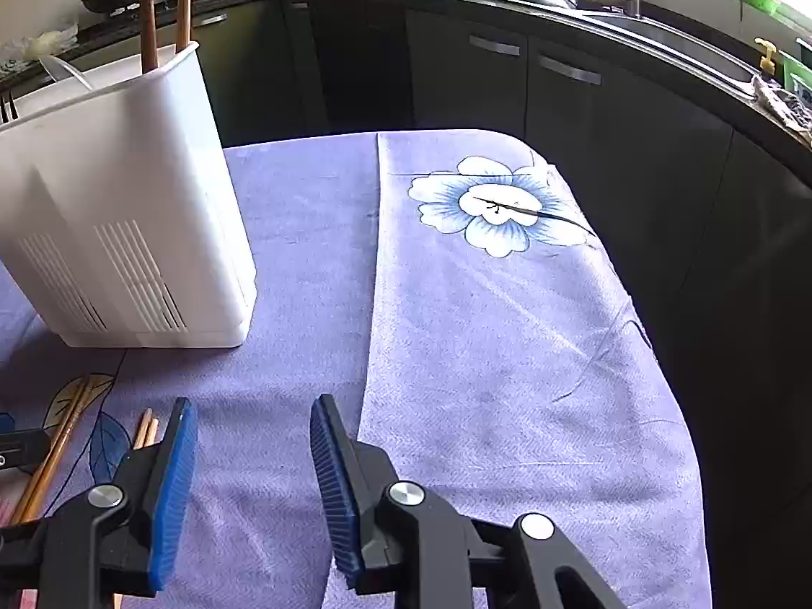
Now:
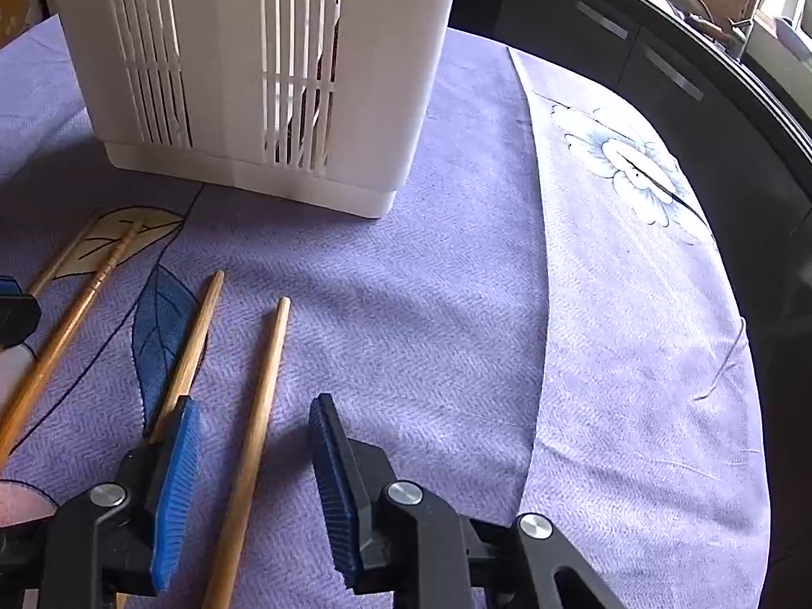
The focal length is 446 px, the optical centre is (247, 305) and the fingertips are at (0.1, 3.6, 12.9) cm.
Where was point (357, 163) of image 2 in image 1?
[203, 319]
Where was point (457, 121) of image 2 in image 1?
[314, 238]
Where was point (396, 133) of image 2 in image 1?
[215, 295]
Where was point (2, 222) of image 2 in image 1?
[5, 399]
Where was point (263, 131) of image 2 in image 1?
[141, 314]
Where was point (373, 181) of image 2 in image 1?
[219, 326]
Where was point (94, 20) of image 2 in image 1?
[24, 266]
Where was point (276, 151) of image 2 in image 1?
[154, 323]
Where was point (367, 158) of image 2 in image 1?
[207, 314]
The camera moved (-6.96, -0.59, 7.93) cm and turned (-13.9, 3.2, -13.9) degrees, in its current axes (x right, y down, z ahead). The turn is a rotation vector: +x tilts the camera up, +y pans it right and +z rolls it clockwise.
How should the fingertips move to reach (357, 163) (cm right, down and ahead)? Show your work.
In image 1: (203, 319)
Lens distortion: small
Corrected for the turn = (203, 319) rotated by (13.9, -3.2, 13.9) degrees = (188, 196)
Shift in x = 188 − 357 = -169 px
Pixels from centre = 188 − 247 = -59 px
Depth = (focal length × move right − pixels from centre × move ahead) ÷ shift = (446 × (-6.96) − (-59) × 7.93) ÷ (-169) = (-3104.16 − (-467.87)) ÷ (-169) = -2636.29 ÷ (-169) = 15.6 cm
Right of the camera ≈ 4.1 cm
Down from the camera ≈ -5.3 cm
Offset = (right, down, depth) − fingertips = (4.1, -5.3, 15.6) − (0.1, 3.6, 12.9) = (4.0, -8.9, 2.7) cm
Between the fingers? no
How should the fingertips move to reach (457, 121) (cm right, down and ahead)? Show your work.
In image 1: (314, 238)
Lens distortion: too large to triangulate
Depth by eye ≈ 21.5 cm
Right of the camera ≈ 11.8 cm
Down from the camera ≈ -10.3 cm
Offset = (right, down, depth) − fingertips = (11.8, -10.3, 21.5) − (0.1, 3.6, 12.9) = (11.7, -13.9, 8.6) cm
Between the fingers? no
